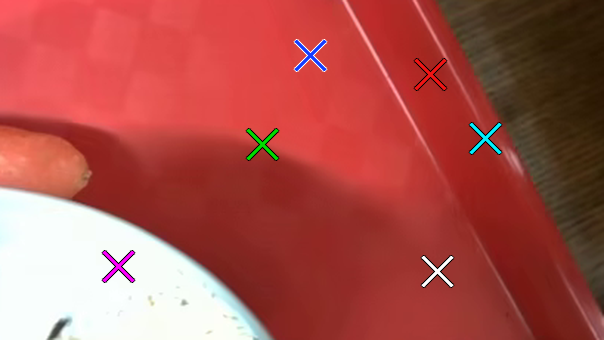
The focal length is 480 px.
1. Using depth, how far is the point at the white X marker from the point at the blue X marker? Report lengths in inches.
2.6 inches
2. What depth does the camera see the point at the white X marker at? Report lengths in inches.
5.0 inches
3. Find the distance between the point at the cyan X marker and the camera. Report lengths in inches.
4.5 inches
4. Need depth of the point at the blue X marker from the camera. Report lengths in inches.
5.0 inches
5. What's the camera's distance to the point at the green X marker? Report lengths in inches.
5.0 inches
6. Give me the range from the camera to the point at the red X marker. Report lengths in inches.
4.7 inches
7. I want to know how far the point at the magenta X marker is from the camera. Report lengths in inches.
4.6 inches
